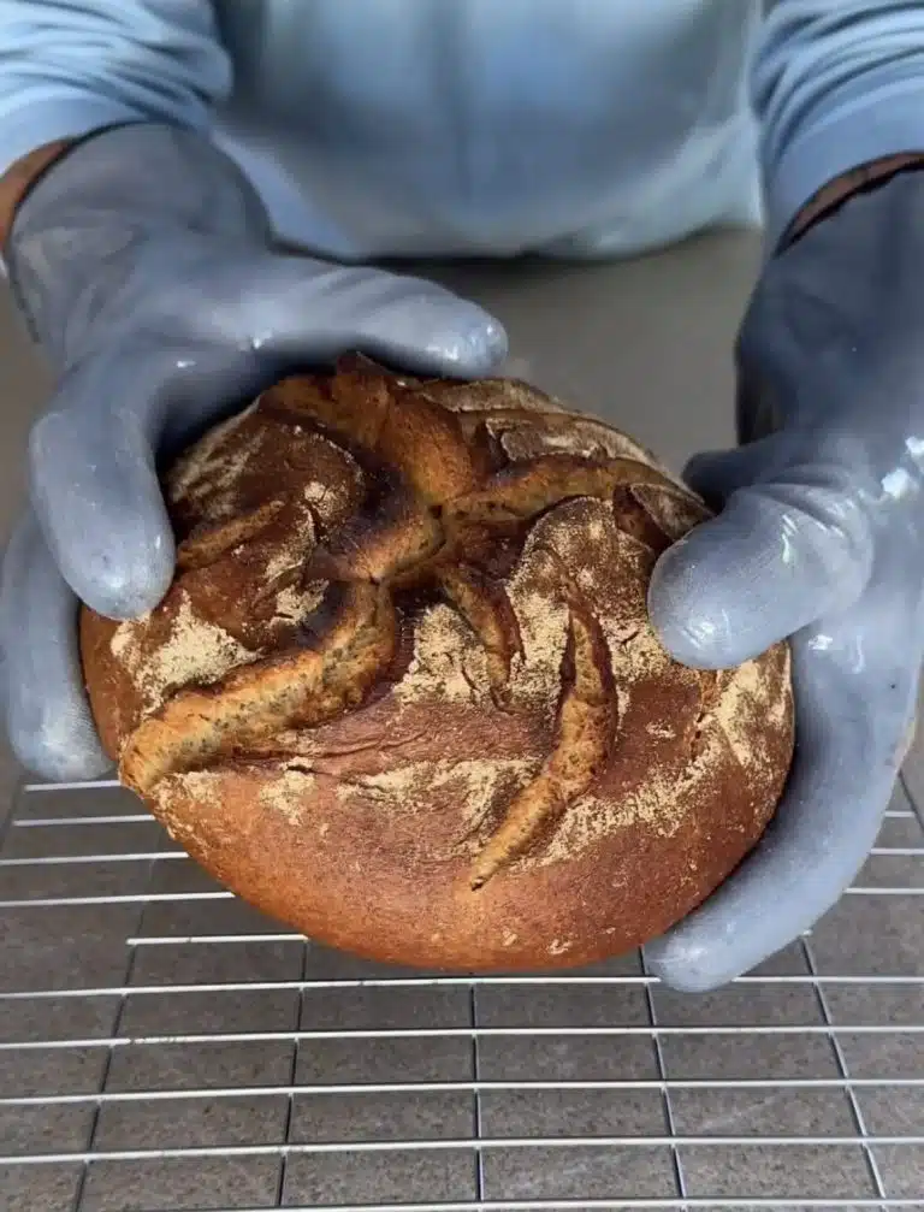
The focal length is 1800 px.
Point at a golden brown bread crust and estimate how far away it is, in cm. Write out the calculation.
Position in the image: (434, 679)
Edge pixels: (169, 504), (745, 853)
Size in pixels = √((745 − 169)² + (853 − 504)²) = 673 px
Real size ≈ 20.5 cm
Distance from the camera = focal length × real size ÷ size in pixels = 1800 × 20.5 ÷ 673 = 54.8 cm
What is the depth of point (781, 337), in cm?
65.7
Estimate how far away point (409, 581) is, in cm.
54.9
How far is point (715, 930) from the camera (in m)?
0.59
